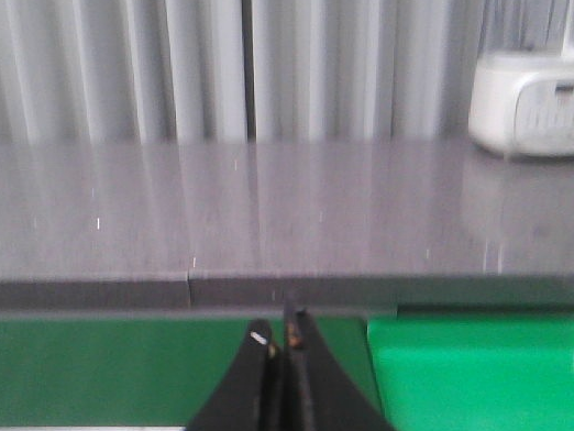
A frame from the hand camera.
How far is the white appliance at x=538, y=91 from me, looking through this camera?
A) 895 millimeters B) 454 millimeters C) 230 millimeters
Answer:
A
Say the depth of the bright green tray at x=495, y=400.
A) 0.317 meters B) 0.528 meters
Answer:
B
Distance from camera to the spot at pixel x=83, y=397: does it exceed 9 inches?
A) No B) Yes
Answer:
B
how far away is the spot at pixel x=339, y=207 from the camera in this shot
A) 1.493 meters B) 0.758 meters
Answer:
B
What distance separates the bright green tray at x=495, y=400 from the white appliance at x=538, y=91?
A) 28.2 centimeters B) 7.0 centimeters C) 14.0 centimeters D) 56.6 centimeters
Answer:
D
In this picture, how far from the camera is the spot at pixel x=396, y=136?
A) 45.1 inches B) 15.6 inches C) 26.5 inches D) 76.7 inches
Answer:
A
